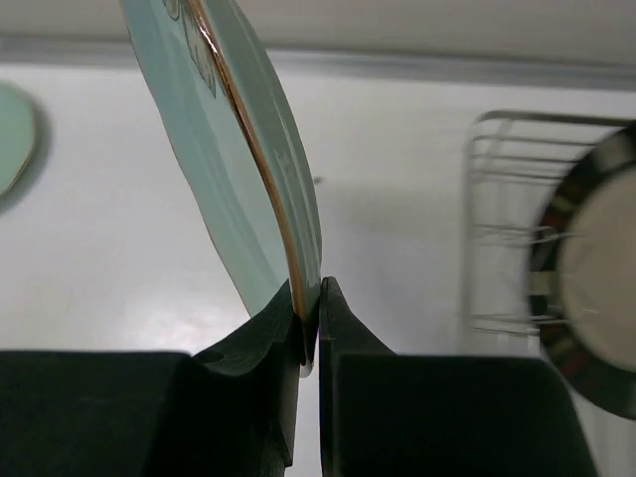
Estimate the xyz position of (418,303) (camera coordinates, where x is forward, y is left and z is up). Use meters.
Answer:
(0.420, -0.099, -0.073)

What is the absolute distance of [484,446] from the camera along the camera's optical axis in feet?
0.094

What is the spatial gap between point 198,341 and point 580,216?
0.383 meters

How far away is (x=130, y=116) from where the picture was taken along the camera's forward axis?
512 mm

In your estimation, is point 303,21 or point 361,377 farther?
point 303,21

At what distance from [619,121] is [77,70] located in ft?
2.354

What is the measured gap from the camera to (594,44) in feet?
1.524

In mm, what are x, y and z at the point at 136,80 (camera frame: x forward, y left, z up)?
(529, 260, 212)

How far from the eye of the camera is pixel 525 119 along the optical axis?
478 millimetres

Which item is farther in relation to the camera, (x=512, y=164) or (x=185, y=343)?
(x=512, y=164)

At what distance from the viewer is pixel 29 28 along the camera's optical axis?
530 mm

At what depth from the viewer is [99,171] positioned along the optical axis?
489 millimetres

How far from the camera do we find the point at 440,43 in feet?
1.600

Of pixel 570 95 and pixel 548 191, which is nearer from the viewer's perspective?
pixel 548 191

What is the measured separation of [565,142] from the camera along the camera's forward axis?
462mm

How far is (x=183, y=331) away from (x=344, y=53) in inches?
15.90

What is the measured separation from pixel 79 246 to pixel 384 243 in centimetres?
36.1

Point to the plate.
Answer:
(234, 149)
